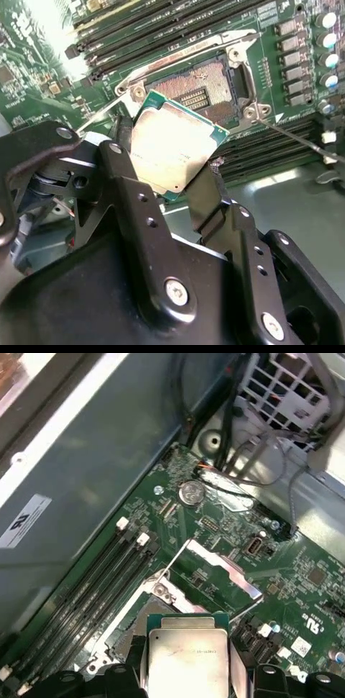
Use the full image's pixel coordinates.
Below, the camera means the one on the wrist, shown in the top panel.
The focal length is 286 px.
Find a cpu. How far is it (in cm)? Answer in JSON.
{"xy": [175, 148], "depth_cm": 14.4}
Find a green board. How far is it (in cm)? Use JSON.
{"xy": [22, 43], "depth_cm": 19.3}
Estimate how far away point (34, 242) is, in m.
0.318
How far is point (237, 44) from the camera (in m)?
0.187
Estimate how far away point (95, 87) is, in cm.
20.9
